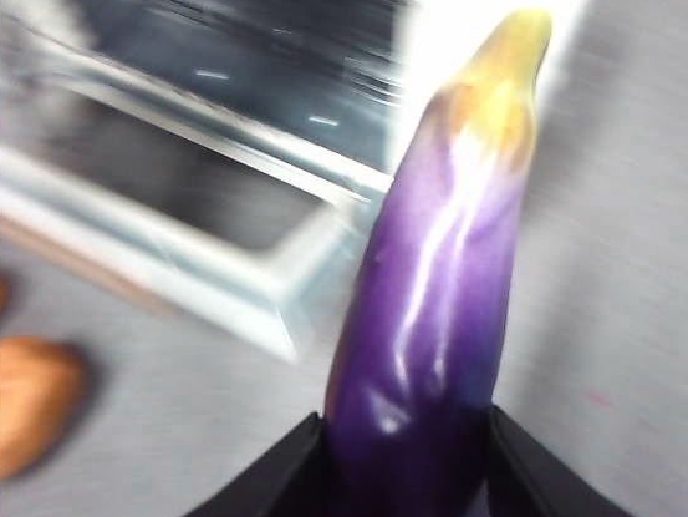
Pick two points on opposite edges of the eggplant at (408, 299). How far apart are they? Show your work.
Real span ≈ 2.9 cm
Endpoints: (355, 294), (506, 310)
Apparent span = √((506 − 355)² + (310 − 294)²) = 152 px
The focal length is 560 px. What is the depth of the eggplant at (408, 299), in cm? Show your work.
Depth = focal length × real span ÷ apparent span = 560 × 2.9 ÷ 152 = 10.7 cm
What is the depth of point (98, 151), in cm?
44.6
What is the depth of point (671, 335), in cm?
42.2
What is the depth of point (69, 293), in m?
0.389
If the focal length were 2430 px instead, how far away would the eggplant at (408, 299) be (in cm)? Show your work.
Depth = focal length × real span ÷ apparent span = 2430 × 2.9 ÷ 152 = 46.4 cm
